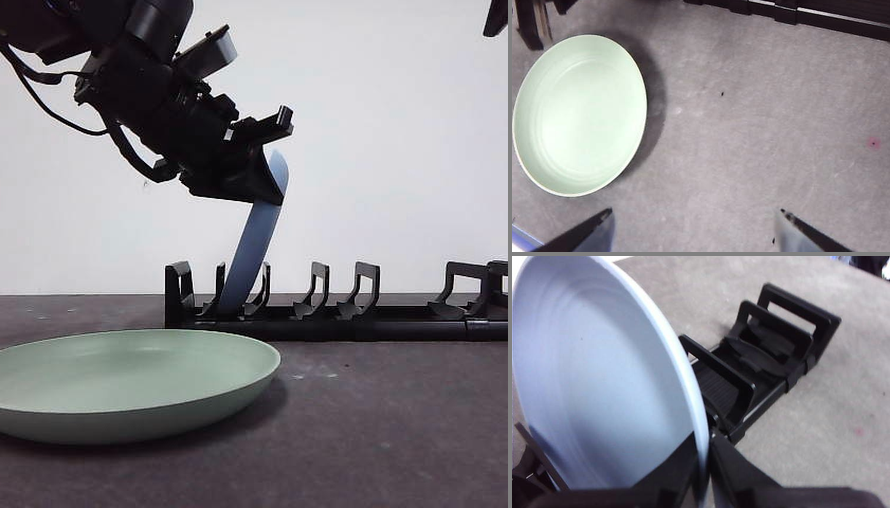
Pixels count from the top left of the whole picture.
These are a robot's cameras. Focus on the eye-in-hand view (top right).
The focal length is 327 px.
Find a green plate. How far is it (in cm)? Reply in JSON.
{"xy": [579, 114], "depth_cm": 43.0}
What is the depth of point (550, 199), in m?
0.43
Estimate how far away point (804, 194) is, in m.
0.33
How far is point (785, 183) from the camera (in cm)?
33.3
